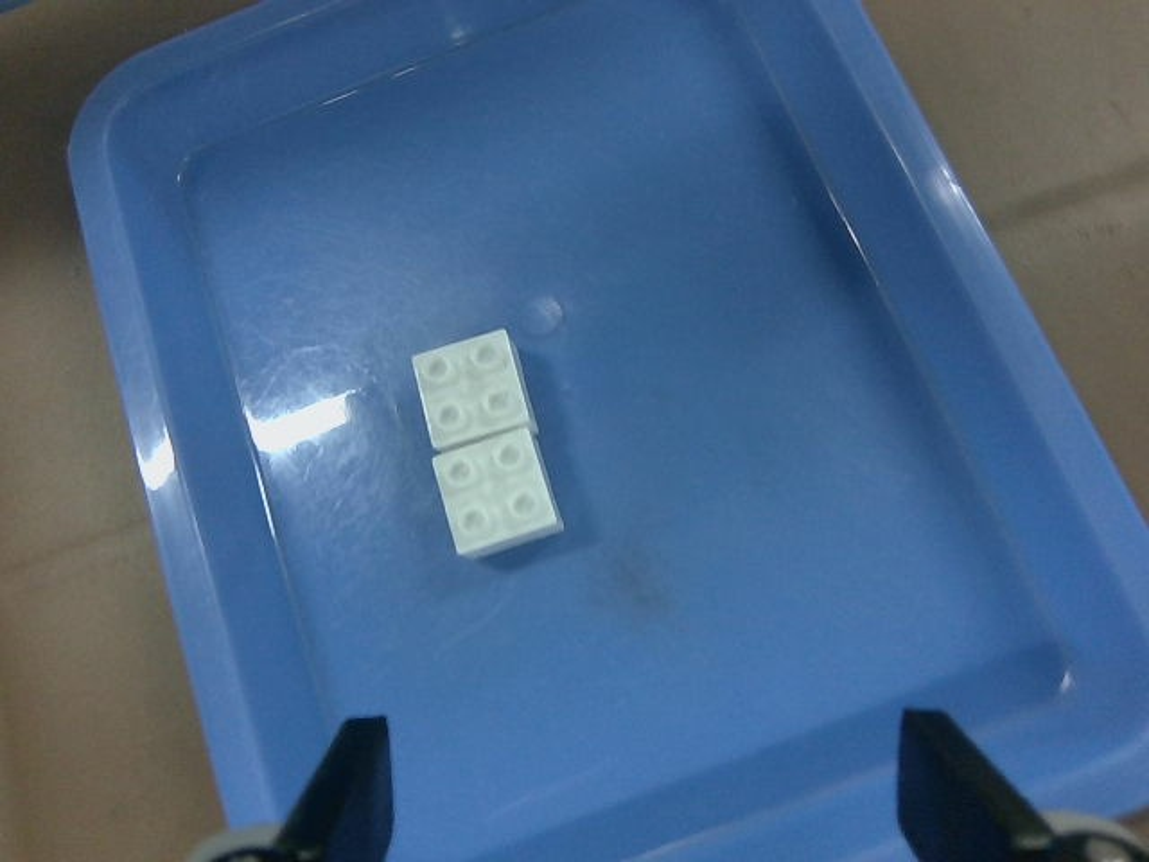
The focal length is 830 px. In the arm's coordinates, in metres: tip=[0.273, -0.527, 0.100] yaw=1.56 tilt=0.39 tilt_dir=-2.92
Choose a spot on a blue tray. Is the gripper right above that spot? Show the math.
Blue tray: at (848, 507)
Spot straight below the gripper: (650, 703)
Error right in the image ≈ 0.064 m
Error up in the image ≈ 0.059 m
Image right, in the arm's axes = (cos(yaw), sin(yaw)) = (cos(1.56), sin(1.56)) = (0.011, 1.000)
Image up, in the arm's axes = (-sin(yaw), cos(yaw)) = (-1.000, 0.011)
Move = error right × image right + error up × image up = 0.064 × (0.011, 1.000) + 0.059 × (-1.000, 0.011) = (-0.058, 0.065) m
Goal = tip + move = (0.273, -0.527) + (-0.058, 0.065) = (0.215, -0.462) m
Length of the move = √((-0.058)² + 0.065²) = 0.087 m
Lined up (within 0.02 m)? 0.087 ≥ 0.02, so no
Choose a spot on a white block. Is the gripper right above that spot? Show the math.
White block: at (492, 480)
Spot straight below the gripper: (650, 703)
Error right in the image ≈ -0.045 m
Error up in the image ≈ 0.068 m
Image right, in the arm's axes = (cos(yaw), sin(yaw)) = (cos(1.56), sin(1.56)) = (0.011, 1.000)
Image up, in the arm's axes = (-sin(yaw), cos(yaw)) = (-1.000, 0.011)
Move = error right × image right + error up × image up = -0.045 × (0.011, 1.000) + 0.068 × (-1.000, 0.011) = (-0.068, -0.044) m
Goal = tip + move = (0.273, -0.527) + (-0.068, -0.044) = (0.205, -0.571) m
Length of the move = √((-0.068)² + (-0.044)²) = 0.081 m
Lined up (within 0.02 m)? 0.081 ≥ 0.02, so no
